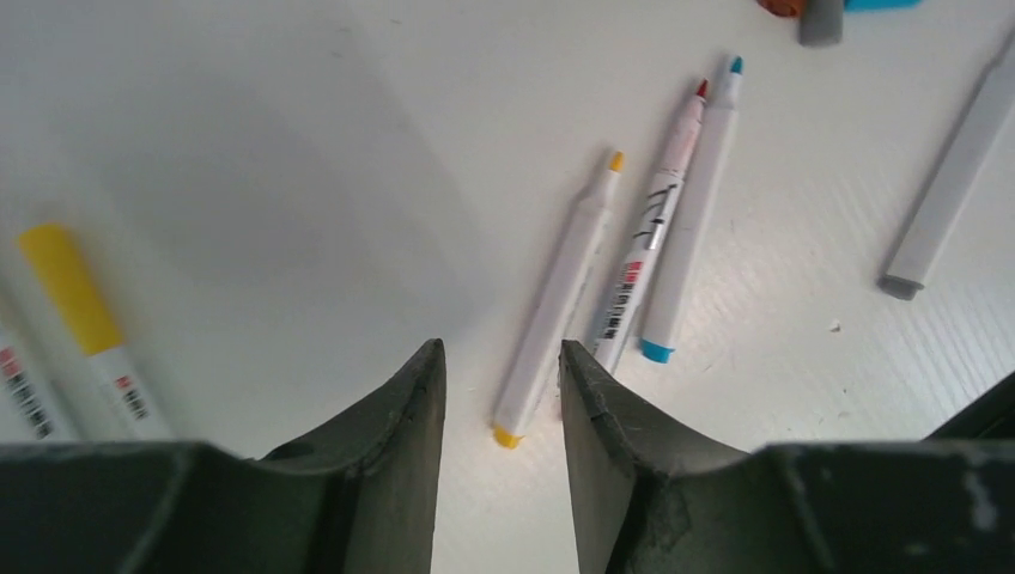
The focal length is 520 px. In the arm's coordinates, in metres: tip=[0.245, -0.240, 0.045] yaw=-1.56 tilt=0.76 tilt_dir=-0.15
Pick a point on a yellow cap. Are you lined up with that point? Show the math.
Yellow cap: at (50, 251)
Where the gripper would land if lowered straight down: (490, 324)
Gap right in the image ≈ -0.138 m
Gap up in the image ≈ 0.029 m
Image right, in the arm's axes = (cos(yaw), sin(yaw)) = (cos(-1.56), sin(-1.56)) = (0.011, -1.000)
Image up, in the arm's axes = (-sin(yaw), cos(yaw)) = (1.000, 0.011)
Move = gap right × image right + gap up × image up = -0.138 × (0.011, -1.000) + 0.029 × (1.000, 0.011) = (0.027, 0.138) m
Target = tip + move = (0.245, -0.240) + (0.027, 0.138) = (0.272, -0.102) m
Distance to move = √(0.027² + 0.138²) = 0.141 m
Lined up (within 0.02 m)? 0.141 ≥ 0.02, so no
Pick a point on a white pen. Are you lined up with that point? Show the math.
White pen: at (667, 305)
Where the gripper would land if lowered straight down: (490, 324)
Gap right in the image ≈ 0.064 m
Gap up in the image ≈ 0.006 m
Image right, in the arm's axes = (cos(yaw), sin(yaw)) = (cos(-1.56), sin(-1.56)) = (0.011, -1.000)
Image up, in the arm's axes = (-sin(yaw), cos(yaw)) = (1.000, 0.011)
Move = gap right × image right + gap up × image up = 0.064 × (0.011, -1.000) + 0.006 × (1.000, 0.011) = (0.007, -0.064) m
Target = tip + move = (0.245, -0.240) + (0.007, -0.064) = (0.252, -0.304) m
Distance to move = √(0.007² + (-0.064)²) = 0.064 m
Lined up (within 0.02 m)? 0.064 ≥ 0.02, so no
